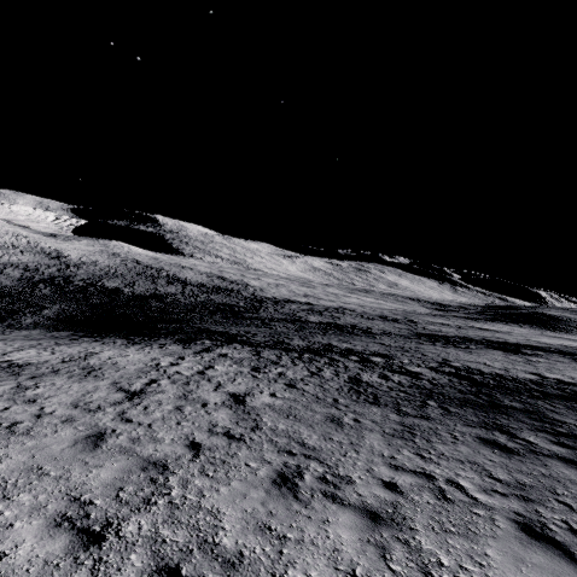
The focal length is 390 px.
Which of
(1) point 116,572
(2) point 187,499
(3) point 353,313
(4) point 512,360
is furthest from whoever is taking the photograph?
(3) point 353,313

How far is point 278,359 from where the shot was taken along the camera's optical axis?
21.7m

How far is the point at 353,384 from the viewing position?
628 inches

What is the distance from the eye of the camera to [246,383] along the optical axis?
15156 millimetres

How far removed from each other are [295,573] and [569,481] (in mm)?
6450

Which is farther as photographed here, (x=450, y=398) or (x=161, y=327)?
(x=161, y=327)

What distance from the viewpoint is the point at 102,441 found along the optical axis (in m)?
8.40

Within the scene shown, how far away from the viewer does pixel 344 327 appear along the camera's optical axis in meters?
41.8

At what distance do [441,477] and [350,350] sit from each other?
739 inches

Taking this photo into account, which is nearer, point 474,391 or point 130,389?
point 130,389

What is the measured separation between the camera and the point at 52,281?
74586 millimetres

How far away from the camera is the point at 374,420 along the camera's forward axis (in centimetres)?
1119

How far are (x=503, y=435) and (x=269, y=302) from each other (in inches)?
2416

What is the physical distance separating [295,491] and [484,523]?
310 centimetres

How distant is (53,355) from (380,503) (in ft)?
61.4

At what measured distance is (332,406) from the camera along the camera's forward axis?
12.5 meters

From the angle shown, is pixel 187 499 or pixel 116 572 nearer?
pixel 116 572

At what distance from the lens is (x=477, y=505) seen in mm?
6527

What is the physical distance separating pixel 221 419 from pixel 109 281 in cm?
7783

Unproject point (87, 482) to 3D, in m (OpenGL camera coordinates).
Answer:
(-3.20, -3.14, -6.60)

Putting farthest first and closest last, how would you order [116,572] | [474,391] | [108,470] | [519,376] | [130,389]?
1. [519,376]
2. [474,391]
3. [130,389]
4. [108,470]
5. [116,572]

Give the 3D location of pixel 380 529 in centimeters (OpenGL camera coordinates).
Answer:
(140, -360, -570)

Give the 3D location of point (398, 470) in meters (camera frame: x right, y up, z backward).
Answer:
(2.30, -3.76, -7.82)
